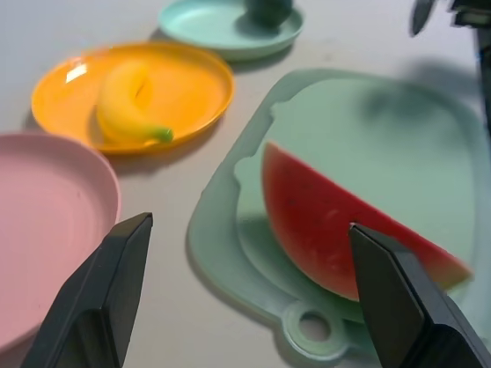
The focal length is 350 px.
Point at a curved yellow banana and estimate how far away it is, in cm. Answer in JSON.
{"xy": [122, 121], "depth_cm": 30.8}
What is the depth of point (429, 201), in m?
0.281
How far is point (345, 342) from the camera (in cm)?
20.7
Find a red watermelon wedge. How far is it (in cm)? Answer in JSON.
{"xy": [311, 210], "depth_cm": 20.9}
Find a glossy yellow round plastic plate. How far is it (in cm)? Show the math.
Location: (187, 92)
Edges: (32, 106), (234, 91)
Apparent size = sqrt((234 - 32)**2 + (106 - 91)**2) = 203 px
Actual size ~ 20.0 cm
Depth = focal length * actual size / apparent size = 350 * 20.0 / 203 = 34.5 cm
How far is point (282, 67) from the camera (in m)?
0.429
